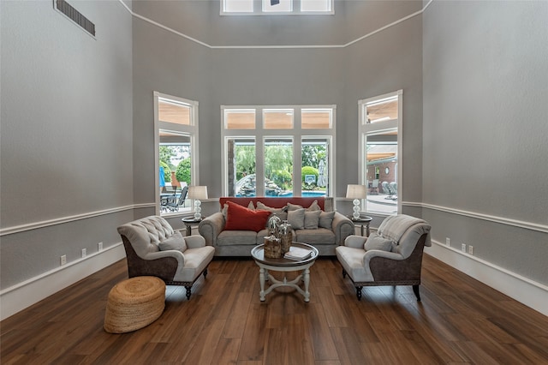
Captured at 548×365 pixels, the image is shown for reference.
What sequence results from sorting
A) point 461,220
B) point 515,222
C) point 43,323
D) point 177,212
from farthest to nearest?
point 177,212 > point 461,220 > point 515,222 > point 43,323

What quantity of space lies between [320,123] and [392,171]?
199 cm

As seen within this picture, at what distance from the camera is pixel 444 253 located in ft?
12.9

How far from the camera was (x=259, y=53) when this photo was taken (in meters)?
5.66

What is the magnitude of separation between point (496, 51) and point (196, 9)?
5.68 meters

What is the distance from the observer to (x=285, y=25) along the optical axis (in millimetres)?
5648

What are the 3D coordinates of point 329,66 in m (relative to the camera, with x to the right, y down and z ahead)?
(1.32, -2.78, 5.66)

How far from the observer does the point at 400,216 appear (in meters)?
3.16

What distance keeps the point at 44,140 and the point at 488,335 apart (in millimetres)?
5080

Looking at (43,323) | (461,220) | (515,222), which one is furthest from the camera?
(461,220)

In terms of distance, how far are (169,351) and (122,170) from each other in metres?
3.44

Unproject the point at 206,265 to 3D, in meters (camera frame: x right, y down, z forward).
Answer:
(-0.89, 1.10, 3.15)

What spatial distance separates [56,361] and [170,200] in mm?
3560

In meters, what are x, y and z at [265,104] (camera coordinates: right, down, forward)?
(-0.20, -1.89, 5.71)

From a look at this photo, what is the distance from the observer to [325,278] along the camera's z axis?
10.9ft

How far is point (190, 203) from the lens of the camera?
556cm

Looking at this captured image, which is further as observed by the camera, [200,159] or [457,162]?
[200,159]

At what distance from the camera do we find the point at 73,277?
3.18 metres

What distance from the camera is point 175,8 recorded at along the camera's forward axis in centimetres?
509

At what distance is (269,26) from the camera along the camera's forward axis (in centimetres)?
566

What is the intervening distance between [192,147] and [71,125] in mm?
2421

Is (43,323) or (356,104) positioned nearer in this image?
(43,323)
